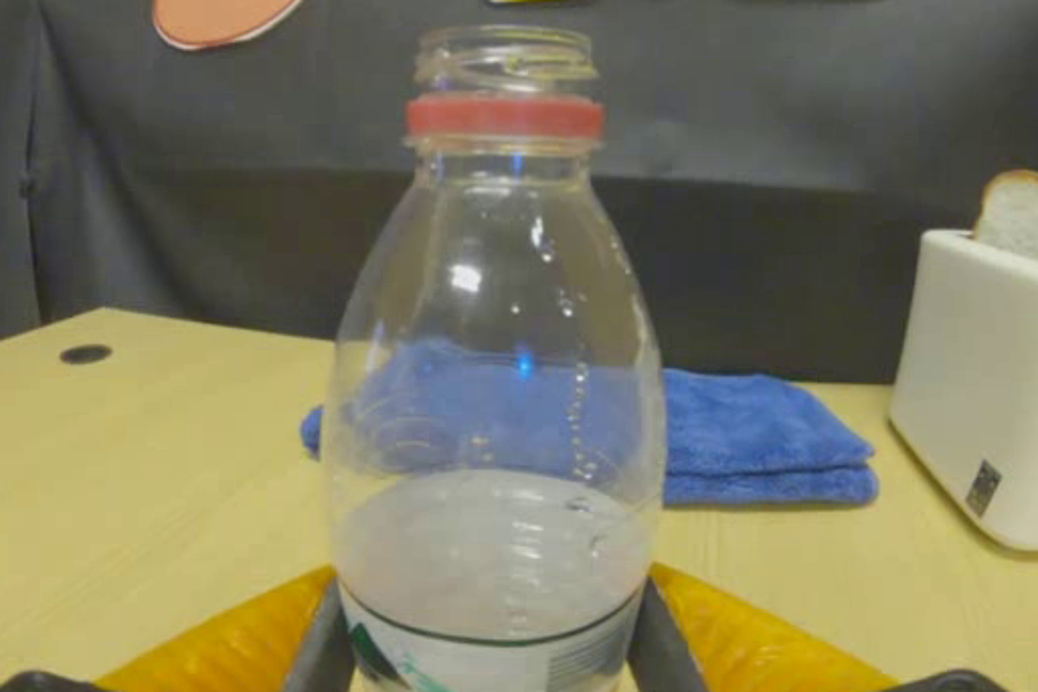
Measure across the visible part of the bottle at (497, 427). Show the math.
Physical span ≈ 5.3 cm
Endpoints: (324, 427), (662, 427)
Span in the image = 662 - 324 = 338 px
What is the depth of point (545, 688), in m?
0.093
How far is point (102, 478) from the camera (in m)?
0.339
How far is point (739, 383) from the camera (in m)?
0.449
